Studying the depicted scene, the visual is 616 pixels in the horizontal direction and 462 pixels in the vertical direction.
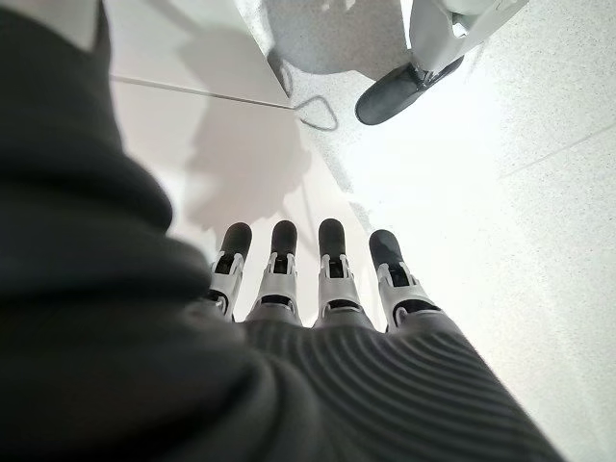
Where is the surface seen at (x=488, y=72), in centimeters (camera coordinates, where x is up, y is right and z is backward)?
(24.5, 30.8, -43.0)

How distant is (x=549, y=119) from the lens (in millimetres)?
431

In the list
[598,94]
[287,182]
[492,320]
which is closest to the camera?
[287,182]

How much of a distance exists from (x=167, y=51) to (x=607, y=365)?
0.844 metres

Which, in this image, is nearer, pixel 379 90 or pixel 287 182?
pixel 287 182

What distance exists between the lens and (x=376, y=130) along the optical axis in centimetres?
49.1

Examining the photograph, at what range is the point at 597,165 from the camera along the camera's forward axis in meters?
0.433

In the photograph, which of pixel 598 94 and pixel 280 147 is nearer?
pixel 280 147

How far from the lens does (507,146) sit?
0.455 meters

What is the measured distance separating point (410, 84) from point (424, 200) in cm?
19.2

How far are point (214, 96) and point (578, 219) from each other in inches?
23.32

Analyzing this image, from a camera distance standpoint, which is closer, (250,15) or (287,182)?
(287,182)

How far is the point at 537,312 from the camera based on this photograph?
1.706ft

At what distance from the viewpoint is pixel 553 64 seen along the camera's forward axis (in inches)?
16.02

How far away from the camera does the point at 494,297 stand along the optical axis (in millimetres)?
529

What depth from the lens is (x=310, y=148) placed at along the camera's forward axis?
42.1cm

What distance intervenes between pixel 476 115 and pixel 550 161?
13.5 centimetres

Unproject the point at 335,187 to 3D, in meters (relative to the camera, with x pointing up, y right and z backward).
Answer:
(0.074, 0.079, -0.446)

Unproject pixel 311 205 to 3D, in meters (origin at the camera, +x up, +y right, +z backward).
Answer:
(0.031, 0.029, -0.307)

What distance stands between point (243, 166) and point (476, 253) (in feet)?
1.602

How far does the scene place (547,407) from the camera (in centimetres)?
57.0

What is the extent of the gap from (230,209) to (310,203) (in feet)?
0.498

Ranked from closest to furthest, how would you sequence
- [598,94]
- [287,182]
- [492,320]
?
1. [287,182]
2. [598,94]
3. [492,320]
